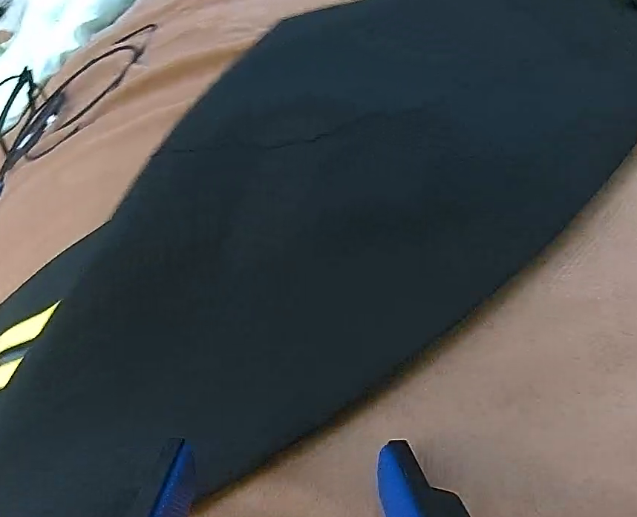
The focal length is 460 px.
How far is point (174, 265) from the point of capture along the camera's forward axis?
19.2 cm

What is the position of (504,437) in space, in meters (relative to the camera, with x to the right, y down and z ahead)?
(0.055, 0.049, 0.119)

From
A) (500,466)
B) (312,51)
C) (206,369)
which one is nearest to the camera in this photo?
(500,466)

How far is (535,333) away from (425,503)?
0.072m

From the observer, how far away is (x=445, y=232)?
0.159m

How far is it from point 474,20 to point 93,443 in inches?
10.98

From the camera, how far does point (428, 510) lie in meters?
0.081

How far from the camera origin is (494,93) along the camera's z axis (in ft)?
0.609

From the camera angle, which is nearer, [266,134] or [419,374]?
[419,374]

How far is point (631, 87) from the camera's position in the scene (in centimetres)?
16.3

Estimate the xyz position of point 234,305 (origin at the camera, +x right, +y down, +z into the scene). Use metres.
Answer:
(-0.031, 0.017, 0.173)

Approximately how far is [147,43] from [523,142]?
44.3 centimetres

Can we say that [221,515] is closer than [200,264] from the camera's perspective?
Yes

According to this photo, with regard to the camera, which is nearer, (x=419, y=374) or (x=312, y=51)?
(x=419, y=374)

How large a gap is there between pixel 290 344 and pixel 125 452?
7.8 cm

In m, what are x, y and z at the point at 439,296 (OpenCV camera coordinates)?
(0.040, 0.012, 0.148)

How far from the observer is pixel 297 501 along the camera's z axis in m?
0.129

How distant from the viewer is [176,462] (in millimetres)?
102

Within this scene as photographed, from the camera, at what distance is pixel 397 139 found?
18.7 centimetres

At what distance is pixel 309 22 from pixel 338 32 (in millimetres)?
32

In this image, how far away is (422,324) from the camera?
14.5 centimetres

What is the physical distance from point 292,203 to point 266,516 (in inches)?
4.63

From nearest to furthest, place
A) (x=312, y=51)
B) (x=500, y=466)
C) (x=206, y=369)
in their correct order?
(x=500, y=466) < (x=206, y=369) < (x=312, y=51)
